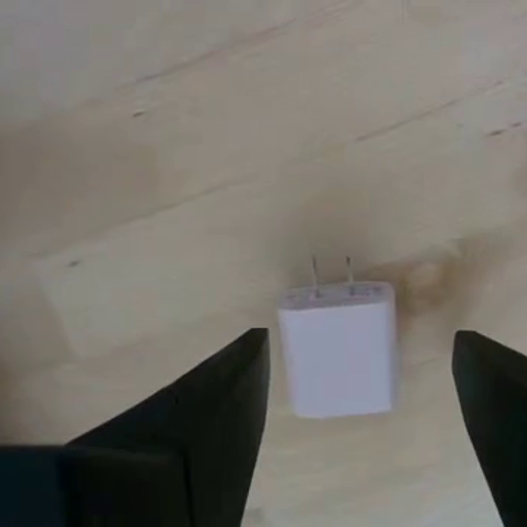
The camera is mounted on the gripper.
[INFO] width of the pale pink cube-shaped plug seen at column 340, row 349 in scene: 0.041 m.
